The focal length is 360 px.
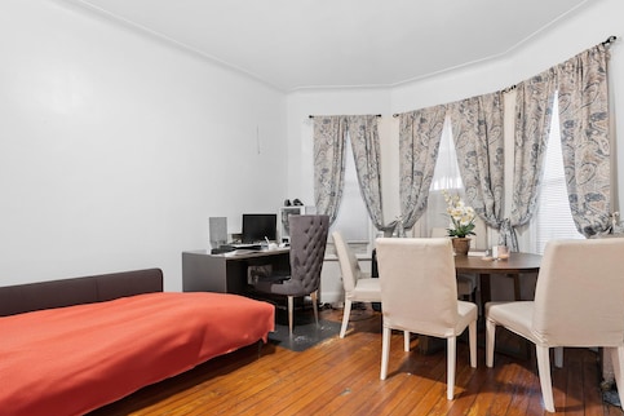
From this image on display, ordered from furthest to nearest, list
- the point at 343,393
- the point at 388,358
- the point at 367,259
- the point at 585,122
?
the point at 367,259
the point at 585,122
the point at 388,358
the point at 343,393

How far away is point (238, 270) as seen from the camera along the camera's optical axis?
389 cm

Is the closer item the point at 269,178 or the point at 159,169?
the point at 159,169

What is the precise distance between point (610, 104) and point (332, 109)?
2877mm

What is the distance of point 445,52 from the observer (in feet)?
13.4

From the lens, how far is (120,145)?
313 centimetres

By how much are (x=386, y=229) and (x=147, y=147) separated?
304 cm

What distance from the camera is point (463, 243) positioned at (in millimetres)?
3387

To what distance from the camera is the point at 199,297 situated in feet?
9.15

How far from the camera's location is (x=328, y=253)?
470 cm

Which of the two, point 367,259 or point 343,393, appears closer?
point 343,393

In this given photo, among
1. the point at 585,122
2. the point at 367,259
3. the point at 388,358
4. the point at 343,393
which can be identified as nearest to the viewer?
the point at 343,393

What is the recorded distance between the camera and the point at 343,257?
3.40 metres

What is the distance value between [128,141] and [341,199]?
2756 mm

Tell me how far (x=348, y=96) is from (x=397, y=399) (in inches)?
153

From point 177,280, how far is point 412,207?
2.93 metres

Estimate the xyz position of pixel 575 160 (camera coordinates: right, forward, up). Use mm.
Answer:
(2235, 3347, 400)

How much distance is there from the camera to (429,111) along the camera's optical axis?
4.68m

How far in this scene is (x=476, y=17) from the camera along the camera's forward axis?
3401 millimetres

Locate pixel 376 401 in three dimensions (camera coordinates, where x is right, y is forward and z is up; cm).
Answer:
(38, 222, -117)

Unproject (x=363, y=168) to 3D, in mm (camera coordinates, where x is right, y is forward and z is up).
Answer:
(659, 4878, 514)

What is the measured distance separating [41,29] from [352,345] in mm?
3576
